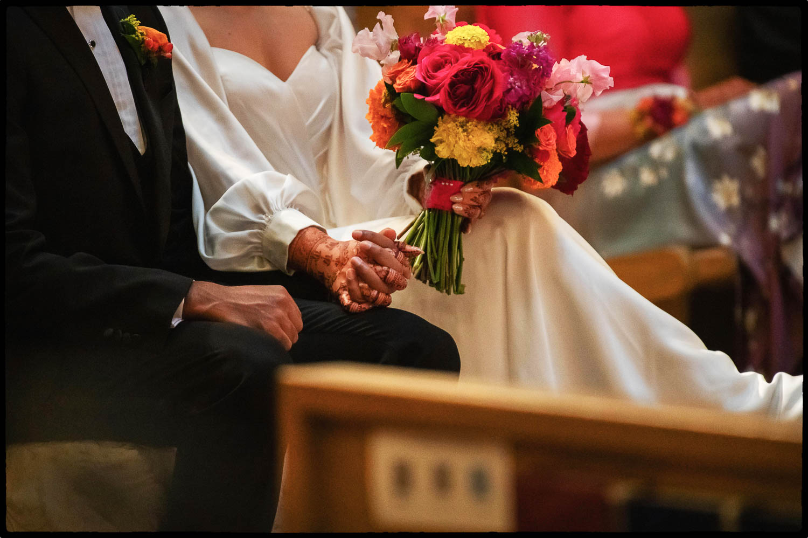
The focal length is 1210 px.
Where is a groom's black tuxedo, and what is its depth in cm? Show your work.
Position in the image: (139, 282)
Opposite edges: (9, 11), (268, 524)
Span in the image = √((268 - 9)² + (524 - 11)²) = 575 px
Real span ≈ 77.9 cm
Distance = focal length × real span / span in the image = 1210 × 77.9 / 575 = 163.9 cm
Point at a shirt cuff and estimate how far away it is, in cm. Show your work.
Position in the image: (284, 235)
Opposite edges: (270, 262), (297, 209)
Span in the image = √((297 - 270)² + (262 - 209)²) = 59 px
Real span ≈ 9.0 cm
Distance = focal length × real span / span in the image = 1210 × 9.0 / 59 = 184.6 cm
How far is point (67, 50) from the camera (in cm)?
166.6
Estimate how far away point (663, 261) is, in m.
2.617
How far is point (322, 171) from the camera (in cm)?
210.2
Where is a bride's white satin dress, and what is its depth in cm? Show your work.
Position in the image: (505, 250)
Opposite edges: (175, 75), (801, 415)
Span in the image = √((801 - 175)² + (415 - 75)²) = 712 px
Real span ≈ 110.5 cm
Distance = focal length × real span / span in the image = 1210 × 110.5 / 712 = 187.8 cm
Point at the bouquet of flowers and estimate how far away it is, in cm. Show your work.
Position in the image: (476, 119)
Opposite edges: (418, 277), (522, 32)
Span in the image = √((522 - 418)² + (277 - 32)²) = 266 px
Real span ≈ 39.4 cm
Distance = focal length × real span / span in the image = 1210 × 39.4 / 266 = 179.2 cm
